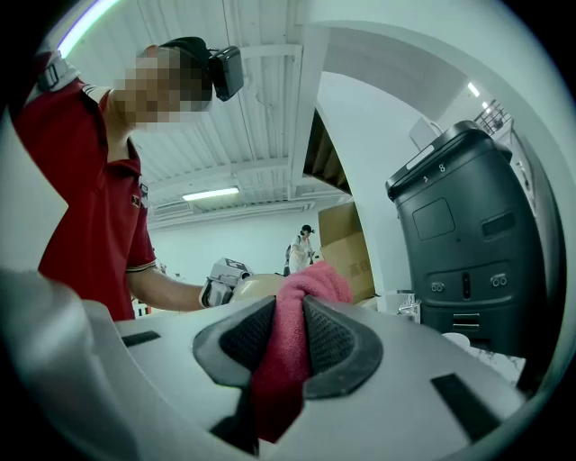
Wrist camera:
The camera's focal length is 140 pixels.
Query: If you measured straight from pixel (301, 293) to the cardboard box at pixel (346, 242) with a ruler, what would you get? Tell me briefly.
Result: They're about 0.93 m apart.
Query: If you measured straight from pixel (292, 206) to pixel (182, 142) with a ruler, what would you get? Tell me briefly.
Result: They're about 2.76 m apart.
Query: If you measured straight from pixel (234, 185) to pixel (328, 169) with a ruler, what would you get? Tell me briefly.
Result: They're about 1.85 m apart.
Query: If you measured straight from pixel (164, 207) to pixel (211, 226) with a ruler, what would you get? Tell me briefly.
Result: They're about 1.48 m apart.
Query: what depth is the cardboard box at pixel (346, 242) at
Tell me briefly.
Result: I'd estimate 0.94 m.
